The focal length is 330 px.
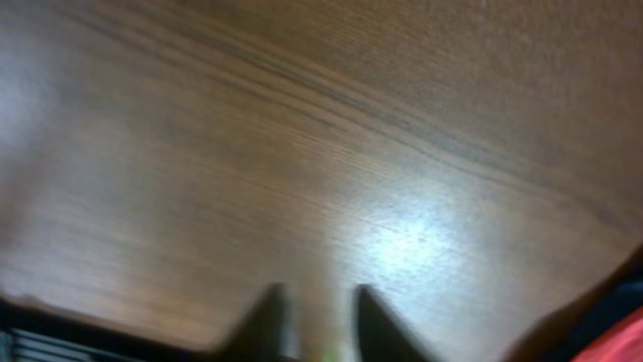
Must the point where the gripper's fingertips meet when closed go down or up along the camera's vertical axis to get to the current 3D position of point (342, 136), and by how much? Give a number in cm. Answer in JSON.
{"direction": "up", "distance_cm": 6.7}

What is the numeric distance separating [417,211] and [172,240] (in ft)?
0.72

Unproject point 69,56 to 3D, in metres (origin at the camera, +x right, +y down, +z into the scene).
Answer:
(-0.173, -0.086, 0.224)

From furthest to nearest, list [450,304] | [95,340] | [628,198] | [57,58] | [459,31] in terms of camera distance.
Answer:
[95,340], [450,304], [628,198], [57,58], [459,31]

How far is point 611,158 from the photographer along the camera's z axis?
23.8cm

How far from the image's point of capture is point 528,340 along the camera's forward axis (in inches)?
13.19

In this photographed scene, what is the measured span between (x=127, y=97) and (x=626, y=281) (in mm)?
439

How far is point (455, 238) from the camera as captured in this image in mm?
279

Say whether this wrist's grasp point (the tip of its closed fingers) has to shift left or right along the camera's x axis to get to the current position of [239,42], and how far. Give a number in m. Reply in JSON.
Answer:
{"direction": "left", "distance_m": 0.052}

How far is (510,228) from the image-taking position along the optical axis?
10.69 inches

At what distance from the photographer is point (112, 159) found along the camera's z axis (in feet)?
0.86

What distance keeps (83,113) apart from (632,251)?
460 mm

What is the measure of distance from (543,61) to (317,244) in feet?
0.70

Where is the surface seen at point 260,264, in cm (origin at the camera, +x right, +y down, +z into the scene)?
(-5.4, 7.9, 30.5)

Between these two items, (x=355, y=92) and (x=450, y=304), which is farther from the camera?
(x=450, y=304)

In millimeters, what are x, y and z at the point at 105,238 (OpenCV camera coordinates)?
(-198, 55, 300)

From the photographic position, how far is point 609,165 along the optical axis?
24.1 centimetres

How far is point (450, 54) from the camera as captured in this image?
0.21m

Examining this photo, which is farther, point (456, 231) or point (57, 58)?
point (456, 231)

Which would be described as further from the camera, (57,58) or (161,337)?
(161,337)

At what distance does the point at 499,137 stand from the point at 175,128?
0.24m

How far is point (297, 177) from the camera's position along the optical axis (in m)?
0.26

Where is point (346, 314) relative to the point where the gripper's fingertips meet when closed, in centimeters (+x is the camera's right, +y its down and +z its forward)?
(2.8, 10.2, 23.6)

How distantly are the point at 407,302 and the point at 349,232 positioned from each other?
0.10m

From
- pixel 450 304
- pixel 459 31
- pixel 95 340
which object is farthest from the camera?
pixel 95 340

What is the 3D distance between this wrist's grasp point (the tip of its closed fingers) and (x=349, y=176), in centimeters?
16.8

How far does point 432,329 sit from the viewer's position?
1.096 ft
